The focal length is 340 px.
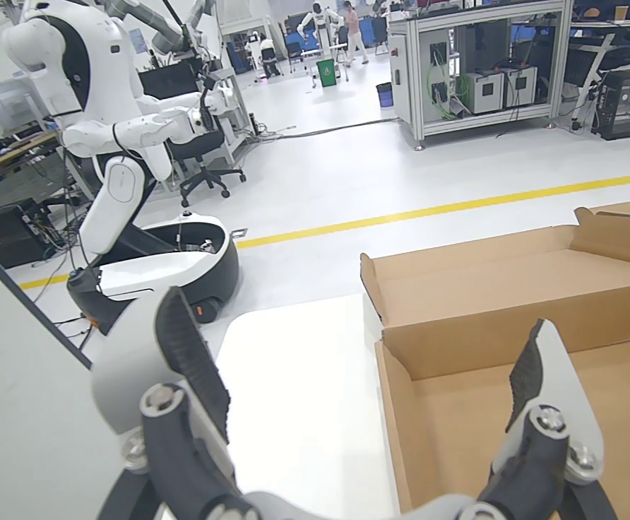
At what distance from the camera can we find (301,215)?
234.9cm

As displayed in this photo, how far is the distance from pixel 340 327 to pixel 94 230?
1.428 m

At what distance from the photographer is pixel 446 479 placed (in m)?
0.241

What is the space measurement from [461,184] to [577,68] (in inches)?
58.33

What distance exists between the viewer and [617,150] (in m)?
2.076

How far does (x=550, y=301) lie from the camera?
29.6 cm

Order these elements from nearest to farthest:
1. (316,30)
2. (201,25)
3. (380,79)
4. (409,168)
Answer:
(409,168) < (201,25) < (380,79) < (316,30)

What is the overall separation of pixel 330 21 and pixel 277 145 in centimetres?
313.3

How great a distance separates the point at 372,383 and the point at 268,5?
22.752 ft

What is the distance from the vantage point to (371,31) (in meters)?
5.851

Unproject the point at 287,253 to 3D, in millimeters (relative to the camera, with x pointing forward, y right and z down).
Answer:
(1984, -155, -31)

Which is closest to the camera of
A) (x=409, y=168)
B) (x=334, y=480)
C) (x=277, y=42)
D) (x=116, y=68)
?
(x=334, y=480)

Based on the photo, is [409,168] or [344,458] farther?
[409,168]

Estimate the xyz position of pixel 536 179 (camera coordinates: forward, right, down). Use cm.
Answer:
(200.5, 137.1, -51.0)

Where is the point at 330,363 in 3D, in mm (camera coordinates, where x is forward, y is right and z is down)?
(396, 19, 124)

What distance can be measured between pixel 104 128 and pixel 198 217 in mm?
657

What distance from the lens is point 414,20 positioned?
241.0 cm

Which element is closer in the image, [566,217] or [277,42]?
[566,217]

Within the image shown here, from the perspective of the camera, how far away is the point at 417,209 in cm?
204.4

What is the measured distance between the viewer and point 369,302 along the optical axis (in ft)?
1.556

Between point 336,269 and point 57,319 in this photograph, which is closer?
point 336,269

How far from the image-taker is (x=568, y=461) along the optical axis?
6.5 cm

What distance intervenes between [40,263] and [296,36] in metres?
5.512
